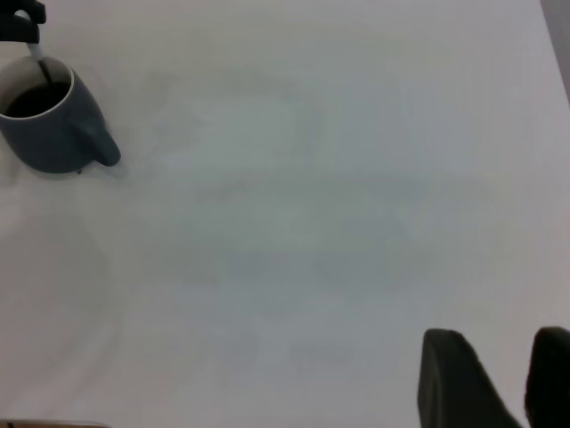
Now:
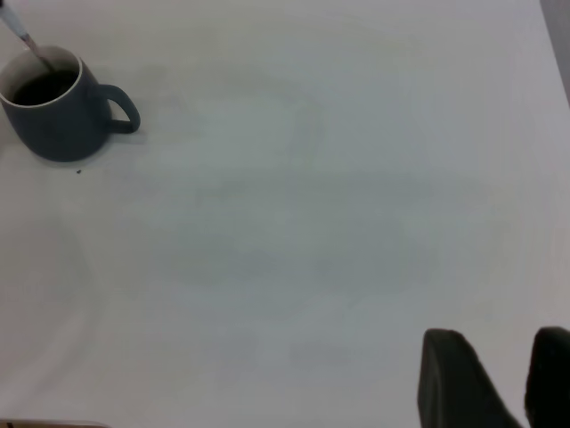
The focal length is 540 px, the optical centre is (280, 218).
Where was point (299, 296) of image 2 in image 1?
[297, 301]
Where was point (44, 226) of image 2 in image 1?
[39, 237]
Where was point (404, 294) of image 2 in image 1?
[402, 297]
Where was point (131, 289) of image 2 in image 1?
[128, 298]
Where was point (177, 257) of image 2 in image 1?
[174, 265]
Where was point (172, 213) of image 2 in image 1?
[167, 221]
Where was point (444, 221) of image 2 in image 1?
[440, 223]
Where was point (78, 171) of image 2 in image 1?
[76, 179]
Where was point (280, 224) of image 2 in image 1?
[275, 229]
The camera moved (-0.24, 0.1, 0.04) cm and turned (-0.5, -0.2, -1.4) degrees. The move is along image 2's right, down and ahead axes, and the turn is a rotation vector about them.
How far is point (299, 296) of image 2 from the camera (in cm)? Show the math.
Match in image 1: (297, 301)
Lens distortion: small
With the camera's turn undone = (297, 301) rotated by (0.5, 0.2, 1.4) degrees = (297, 297)
Shift in x = 297 - 299 = -2 px, too small to triangulate
Depth: about 48.2 cm
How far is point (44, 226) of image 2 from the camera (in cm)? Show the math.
Match in image 1: (39, 237)
Lens distortion: small
With the camera's turn undone = (39, 237) rotated by (0.5, 0.2, 1.4) degrees = (41, 226)
Shift in x = 41 - 44 = -3 px, too small to triangulate
Depth: about 51.0 cm
